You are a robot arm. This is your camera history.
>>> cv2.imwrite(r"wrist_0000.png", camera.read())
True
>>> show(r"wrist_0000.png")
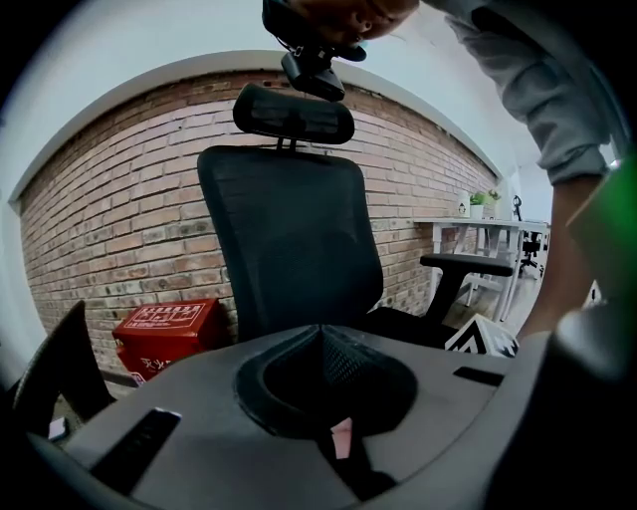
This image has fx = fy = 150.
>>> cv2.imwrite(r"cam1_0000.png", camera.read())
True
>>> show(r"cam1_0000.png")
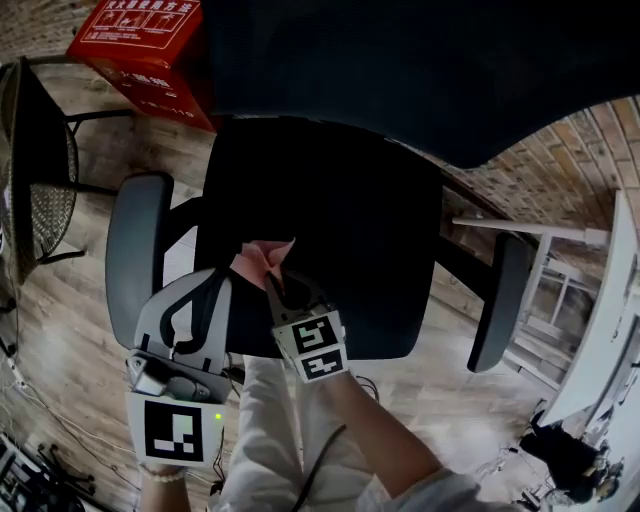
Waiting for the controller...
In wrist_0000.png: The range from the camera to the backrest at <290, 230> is 41 cm.
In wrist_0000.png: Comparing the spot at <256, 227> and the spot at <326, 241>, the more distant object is the spot at <326, 241>.
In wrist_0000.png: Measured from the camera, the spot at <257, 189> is 38 cm away.
